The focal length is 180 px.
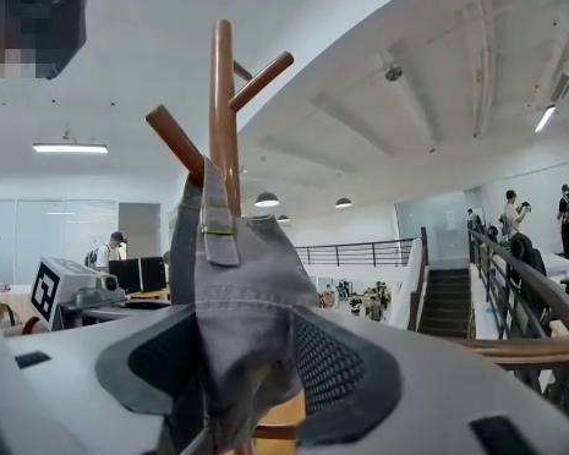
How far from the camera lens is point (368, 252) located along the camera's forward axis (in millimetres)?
6206

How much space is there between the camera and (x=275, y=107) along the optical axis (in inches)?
38.43

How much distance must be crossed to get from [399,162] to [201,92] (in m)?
5.58

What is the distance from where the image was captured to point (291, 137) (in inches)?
150.57

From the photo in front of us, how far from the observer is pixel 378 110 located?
311.3 cm

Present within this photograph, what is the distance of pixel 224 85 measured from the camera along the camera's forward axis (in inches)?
7.39

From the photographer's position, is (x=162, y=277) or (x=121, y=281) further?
(x=162, y=277)

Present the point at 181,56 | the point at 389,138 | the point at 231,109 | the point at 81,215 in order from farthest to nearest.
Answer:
the point at 389,138
the point at 81,215
the point at 181,56
the point at 231,109

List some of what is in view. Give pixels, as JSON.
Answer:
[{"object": "bunched grey crown", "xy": [241, 327]}]

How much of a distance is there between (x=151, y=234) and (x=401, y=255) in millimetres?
7034

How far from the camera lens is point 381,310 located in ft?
20.16

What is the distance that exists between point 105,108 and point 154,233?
2773 mm

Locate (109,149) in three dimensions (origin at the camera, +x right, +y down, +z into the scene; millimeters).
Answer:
(-3434, -1571, 2512)

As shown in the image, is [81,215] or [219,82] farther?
[81,215]

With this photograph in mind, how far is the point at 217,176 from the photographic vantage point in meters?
0.12

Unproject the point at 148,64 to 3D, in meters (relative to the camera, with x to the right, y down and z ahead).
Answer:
(-1.631, -2.114, 1.459)

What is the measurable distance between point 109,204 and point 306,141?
4424 mm

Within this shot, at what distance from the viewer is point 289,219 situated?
8.27m
